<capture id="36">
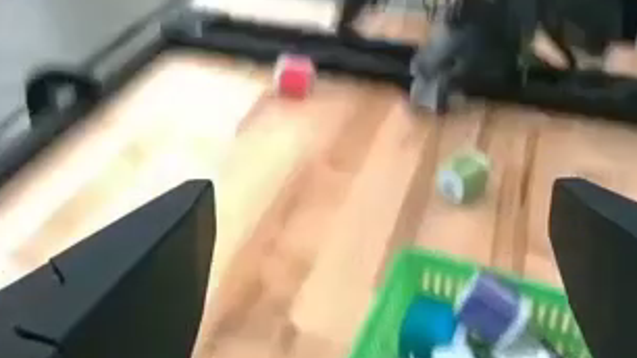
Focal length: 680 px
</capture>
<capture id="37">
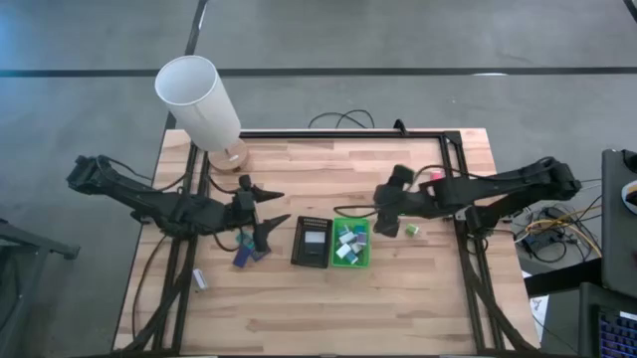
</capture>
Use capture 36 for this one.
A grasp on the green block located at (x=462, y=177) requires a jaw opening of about 0.042 m.
